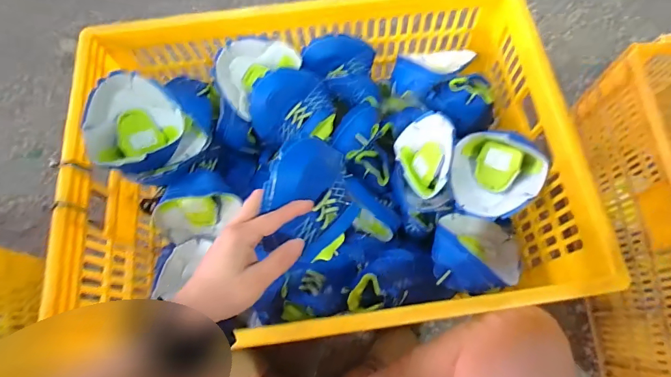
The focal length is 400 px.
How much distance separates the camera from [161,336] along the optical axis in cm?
34.9

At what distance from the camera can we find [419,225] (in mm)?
658

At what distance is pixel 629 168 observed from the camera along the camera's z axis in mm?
685

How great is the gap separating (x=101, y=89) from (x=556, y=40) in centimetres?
106.9

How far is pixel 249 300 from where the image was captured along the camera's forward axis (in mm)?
348

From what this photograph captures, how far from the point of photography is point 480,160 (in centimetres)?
59.5

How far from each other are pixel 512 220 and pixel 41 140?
1.18 metres

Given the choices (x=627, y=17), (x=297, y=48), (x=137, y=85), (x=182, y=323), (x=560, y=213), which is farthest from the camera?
(x=627, y=17)

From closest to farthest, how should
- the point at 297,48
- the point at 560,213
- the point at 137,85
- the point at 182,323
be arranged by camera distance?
the point at 182,323 → the point at 560,213 → the point at 137,85 → the point at 297,48

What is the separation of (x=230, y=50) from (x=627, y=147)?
698 millimetres

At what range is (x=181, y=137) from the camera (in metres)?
0.63

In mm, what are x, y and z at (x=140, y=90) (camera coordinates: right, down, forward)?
(-289, -147, 602)

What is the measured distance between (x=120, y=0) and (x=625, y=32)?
4.788 feet

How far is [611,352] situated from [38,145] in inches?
56.11

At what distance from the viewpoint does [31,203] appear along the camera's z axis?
1.06 m

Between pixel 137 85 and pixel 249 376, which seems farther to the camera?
pixel 249 376

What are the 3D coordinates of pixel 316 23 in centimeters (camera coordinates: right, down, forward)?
(-2.9, -26.6, 63.6)

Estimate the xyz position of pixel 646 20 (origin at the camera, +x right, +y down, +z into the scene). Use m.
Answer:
(0.865, -0.467, 1.062)

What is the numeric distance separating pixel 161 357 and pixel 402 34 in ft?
1.90

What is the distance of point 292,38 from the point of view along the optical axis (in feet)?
2.12

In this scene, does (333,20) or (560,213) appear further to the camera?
(333,20)

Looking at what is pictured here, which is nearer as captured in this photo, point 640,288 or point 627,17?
point 640,288

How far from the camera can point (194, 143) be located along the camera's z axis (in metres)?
0.65
